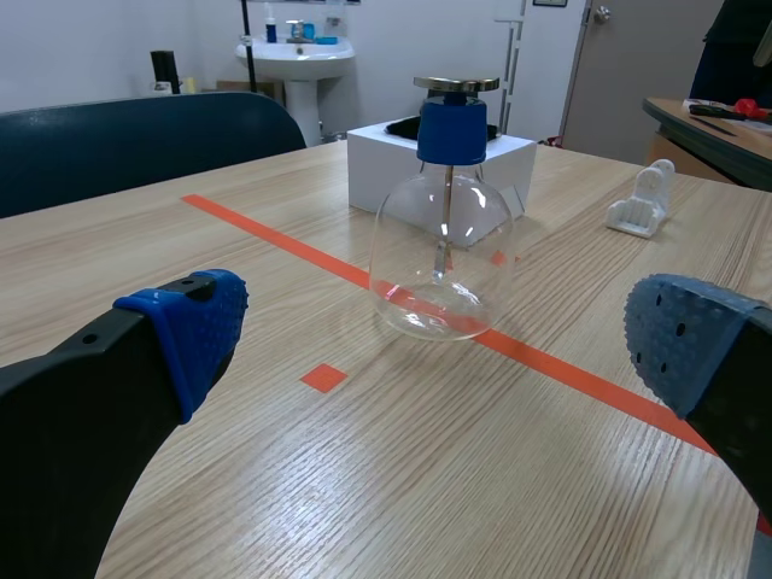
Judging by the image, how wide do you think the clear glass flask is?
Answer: 85mm
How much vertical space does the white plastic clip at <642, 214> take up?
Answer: 54mm
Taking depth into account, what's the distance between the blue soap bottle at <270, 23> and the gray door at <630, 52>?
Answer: 1751mm
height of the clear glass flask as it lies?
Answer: 102mm
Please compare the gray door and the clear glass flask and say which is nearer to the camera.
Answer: the clear glass flask
